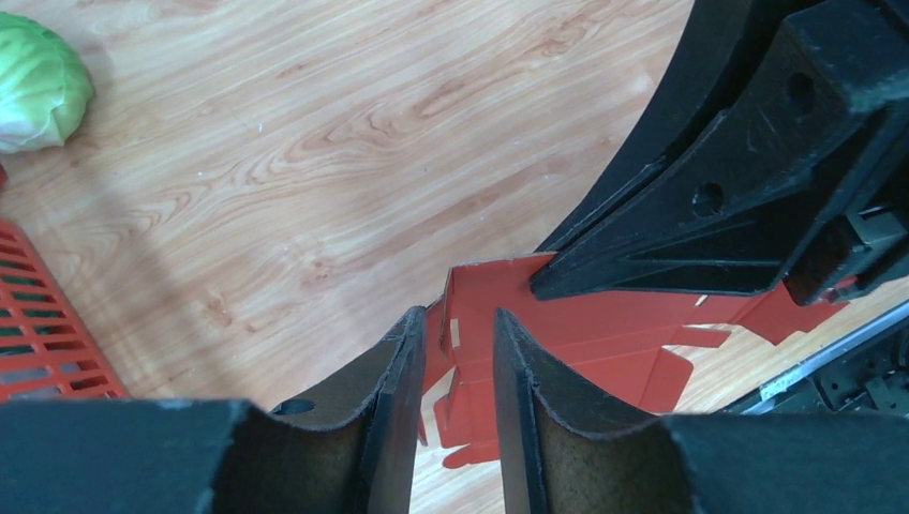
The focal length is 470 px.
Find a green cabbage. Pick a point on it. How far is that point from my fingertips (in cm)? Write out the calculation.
Where the fingertips would meet: at (458, 315), depth: about 14.9 cm
Green cabbage: at (45, 86), depth: about 33.1 cm
Ahead = object depth - fingertip depth = 33.1 - 14.9 = 18.2 cm
Right of the fingertips: about -30.0 cm
Down from the fingertips: about -14.4 cm
Straight-line distance = sqrt(ahead^2 + right^2 + down^2) = sqrt(18.2^2 + (-30.0)^2 + (-14.4)^2) = 37.9 cm
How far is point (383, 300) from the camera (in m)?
0.40
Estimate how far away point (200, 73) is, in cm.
39.6
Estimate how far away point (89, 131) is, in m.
0.39
